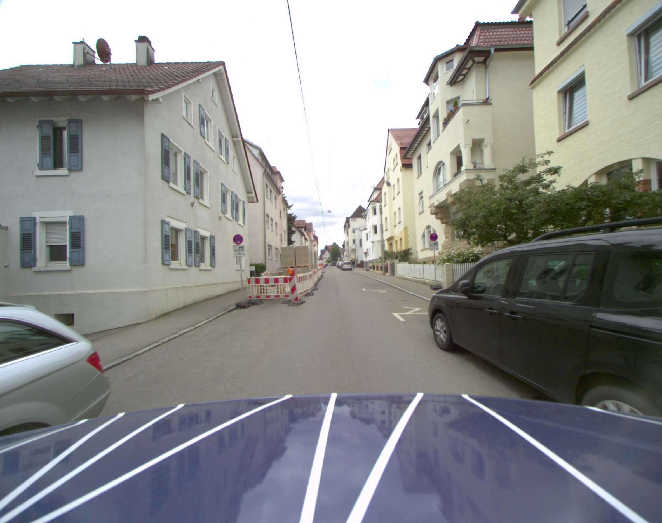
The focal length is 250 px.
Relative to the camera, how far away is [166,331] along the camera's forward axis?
7037 mm

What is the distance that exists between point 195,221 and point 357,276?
1909cm

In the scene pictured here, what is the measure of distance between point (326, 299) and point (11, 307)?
10.0 m

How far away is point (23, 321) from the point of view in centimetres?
771

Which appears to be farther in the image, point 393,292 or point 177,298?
point 393,292

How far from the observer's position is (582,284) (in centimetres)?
213

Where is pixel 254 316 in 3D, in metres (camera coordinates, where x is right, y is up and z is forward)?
(-2.63, -1.90, 8.80)

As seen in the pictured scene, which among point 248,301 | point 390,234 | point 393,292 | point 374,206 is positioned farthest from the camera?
point 374,206

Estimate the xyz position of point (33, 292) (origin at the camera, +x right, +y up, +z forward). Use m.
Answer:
(-9.00, -0.95, 7.82)

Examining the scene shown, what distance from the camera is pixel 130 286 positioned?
7.80 m

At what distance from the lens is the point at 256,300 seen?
35.2ft

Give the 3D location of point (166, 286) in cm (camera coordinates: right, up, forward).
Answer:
(-568, -89, 890)

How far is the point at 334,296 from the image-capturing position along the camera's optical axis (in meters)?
12.3

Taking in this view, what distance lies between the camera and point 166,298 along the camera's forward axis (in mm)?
8690

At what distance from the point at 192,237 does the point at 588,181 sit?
45.1 feet

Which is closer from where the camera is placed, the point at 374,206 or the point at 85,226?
the point at 85,226

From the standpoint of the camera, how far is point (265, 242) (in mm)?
22202

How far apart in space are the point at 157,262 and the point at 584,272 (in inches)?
398

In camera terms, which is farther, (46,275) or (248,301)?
(248,301)

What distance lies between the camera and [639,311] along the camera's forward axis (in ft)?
5.89

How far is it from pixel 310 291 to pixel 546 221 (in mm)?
9900

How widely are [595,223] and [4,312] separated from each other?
53.4ft

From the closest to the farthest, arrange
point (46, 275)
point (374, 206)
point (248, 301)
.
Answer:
point (46, 275)
point (248, 301)
point (374, 206)
